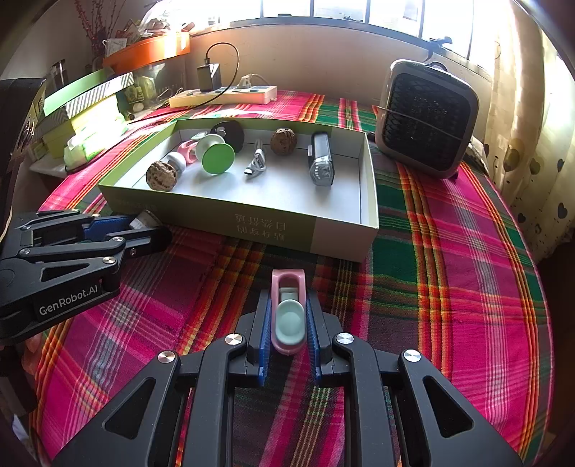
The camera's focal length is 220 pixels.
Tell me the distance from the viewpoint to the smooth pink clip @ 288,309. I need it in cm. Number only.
10.2
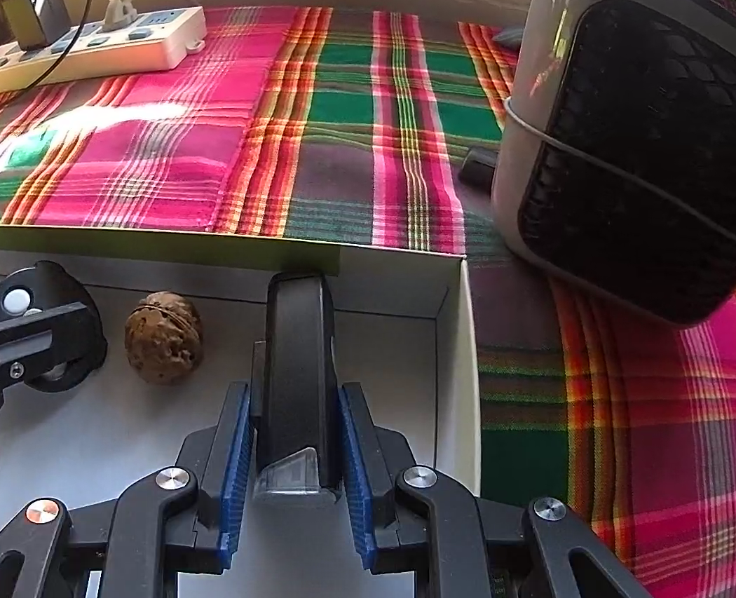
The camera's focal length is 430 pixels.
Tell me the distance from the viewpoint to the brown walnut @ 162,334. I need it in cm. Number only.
11.0
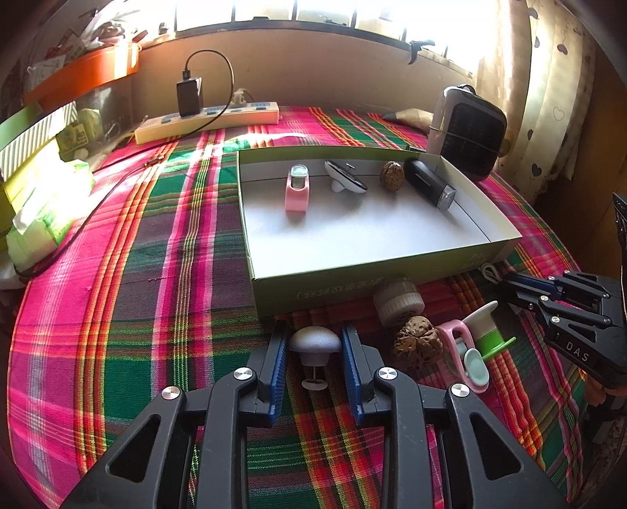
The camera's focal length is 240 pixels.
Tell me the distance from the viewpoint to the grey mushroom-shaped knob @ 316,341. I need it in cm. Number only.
10.5
